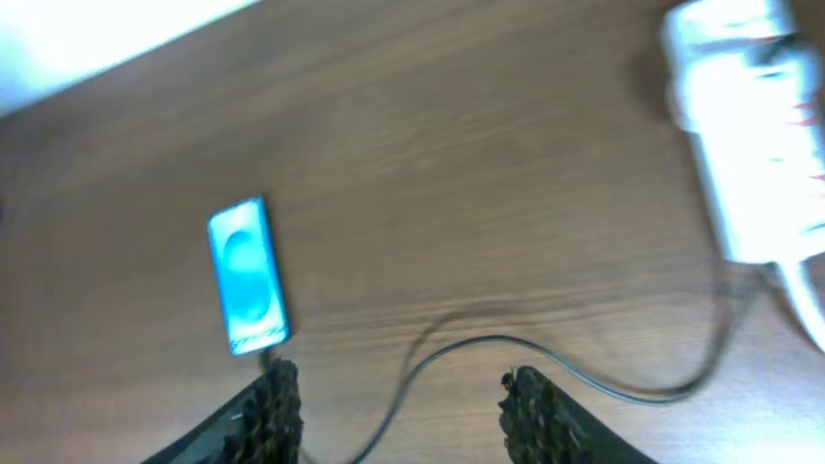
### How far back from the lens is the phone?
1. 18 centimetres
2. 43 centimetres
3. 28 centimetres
2. 43 centimetres

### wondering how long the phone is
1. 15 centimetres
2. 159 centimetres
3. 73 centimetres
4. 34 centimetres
1. 15 centimetres

